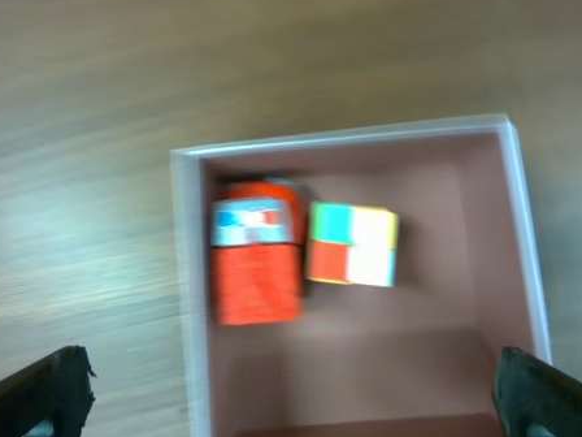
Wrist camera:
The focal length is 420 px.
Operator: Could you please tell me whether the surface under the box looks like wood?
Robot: Yes, the surface under the box looks like wood.
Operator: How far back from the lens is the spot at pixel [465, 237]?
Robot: 32 centimeters
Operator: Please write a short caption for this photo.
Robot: A colourful cube and a red object sit side by side in an open box.
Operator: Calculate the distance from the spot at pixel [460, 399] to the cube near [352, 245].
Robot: 15 centimeters
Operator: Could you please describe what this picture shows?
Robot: A blurry view from above shows an open box on a wooden surface, holding a red object with a pale blue and white patch and a small multicoloured cube, with dark gripper tips at the lower corners.
